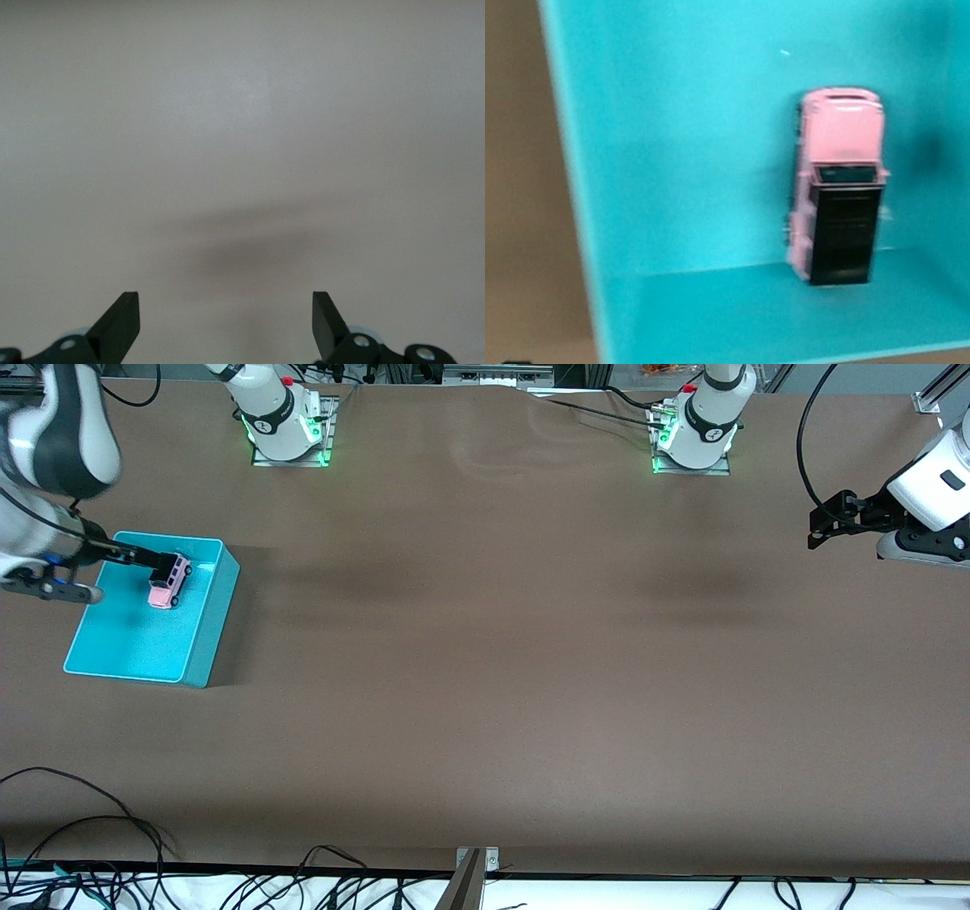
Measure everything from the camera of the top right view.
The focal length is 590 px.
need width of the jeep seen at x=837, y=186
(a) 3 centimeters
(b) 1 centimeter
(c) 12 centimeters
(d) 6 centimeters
(d) 6 centimeters
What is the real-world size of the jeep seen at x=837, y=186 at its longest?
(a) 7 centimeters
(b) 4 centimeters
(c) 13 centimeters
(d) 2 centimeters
(c) 13 centimeters
